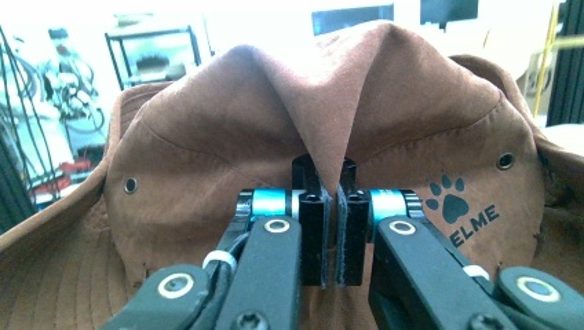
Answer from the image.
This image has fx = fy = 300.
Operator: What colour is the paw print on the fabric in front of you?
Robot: Black or very dark
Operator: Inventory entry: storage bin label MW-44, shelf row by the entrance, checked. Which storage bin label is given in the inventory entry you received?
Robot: MW-44
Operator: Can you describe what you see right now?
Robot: My gripper is pinching a fold of a brown fabric hat with a paw print and lettering on it, with a bright, blurry room behind.
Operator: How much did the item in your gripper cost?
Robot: I can't tell its price from the photo.
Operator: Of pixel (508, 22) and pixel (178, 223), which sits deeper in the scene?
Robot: pixel (508, 22)
